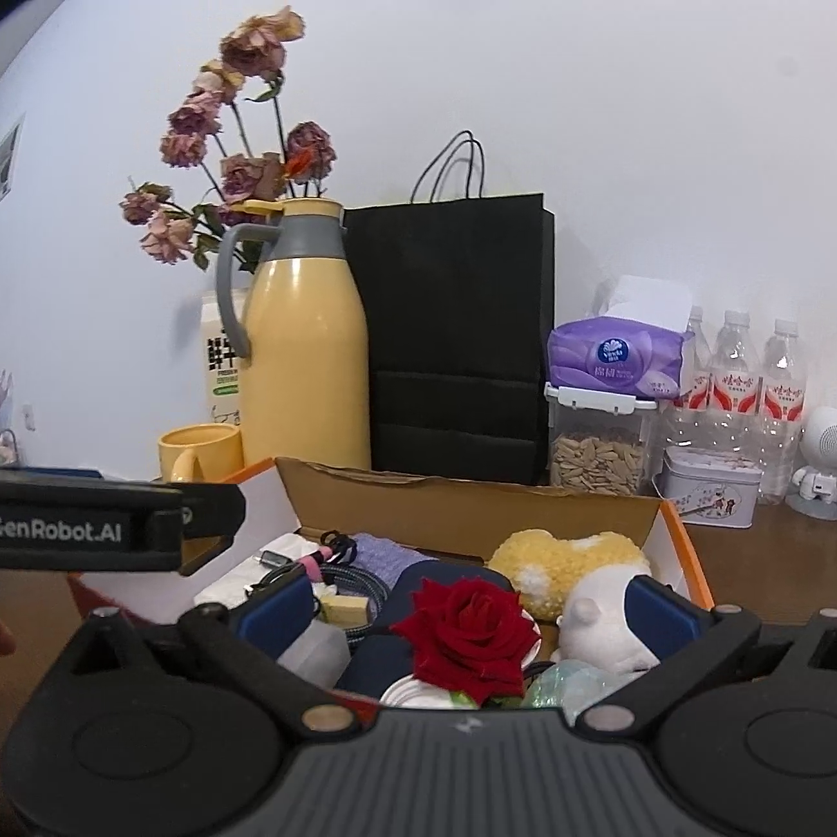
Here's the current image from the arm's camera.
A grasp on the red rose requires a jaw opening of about 5.2 centimetres.
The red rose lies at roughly 17.5 centimetres from the camera.
